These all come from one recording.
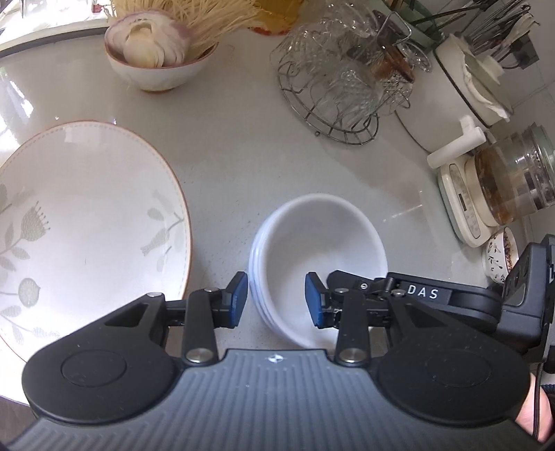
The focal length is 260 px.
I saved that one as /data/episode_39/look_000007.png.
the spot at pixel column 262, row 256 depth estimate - 0.164 m
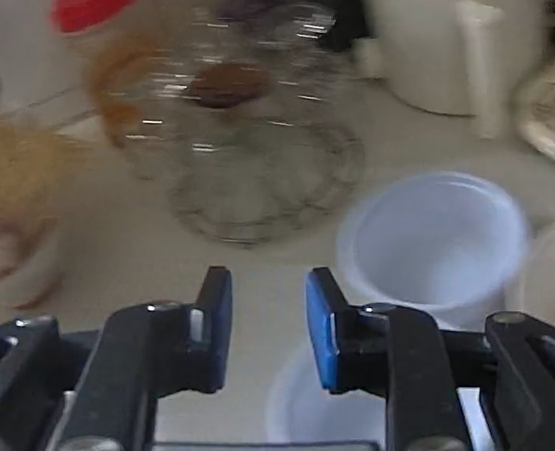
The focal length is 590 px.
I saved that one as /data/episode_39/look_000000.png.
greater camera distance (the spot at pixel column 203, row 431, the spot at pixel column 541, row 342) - the spot at pixel column 203, row 431
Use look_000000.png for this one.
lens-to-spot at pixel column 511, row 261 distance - 0.338 m
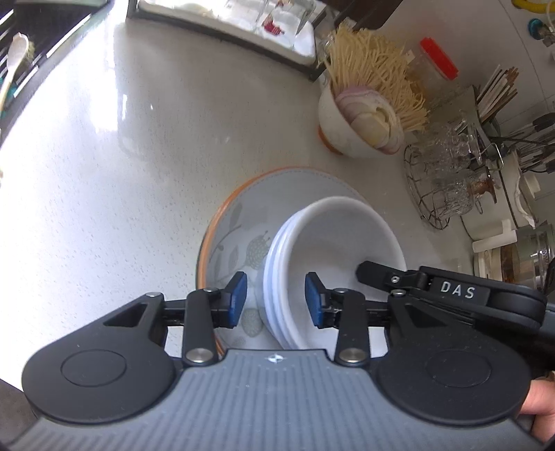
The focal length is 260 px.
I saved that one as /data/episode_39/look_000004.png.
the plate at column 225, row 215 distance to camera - 0.168 m
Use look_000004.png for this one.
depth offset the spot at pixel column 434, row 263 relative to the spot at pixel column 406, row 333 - 0.303 m
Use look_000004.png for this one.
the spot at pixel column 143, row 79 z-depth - 0.213 m
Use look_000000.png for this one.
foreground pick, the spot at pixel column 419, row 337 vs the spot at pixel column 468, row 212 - the spot at pixel column 419, row 337
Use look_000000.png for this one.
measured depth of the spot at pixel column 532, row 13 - 0.438 m
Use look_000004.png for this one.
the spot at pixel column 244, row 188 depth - 0.177 m
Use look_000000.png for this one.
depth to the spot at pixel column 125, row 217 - 0.531 m
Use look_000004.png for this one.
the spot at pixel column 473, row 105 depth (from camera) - 0.381 m
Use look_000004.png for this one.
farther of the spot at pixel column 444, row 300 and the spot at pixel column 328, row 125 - the spot at pixel column 328, row 125
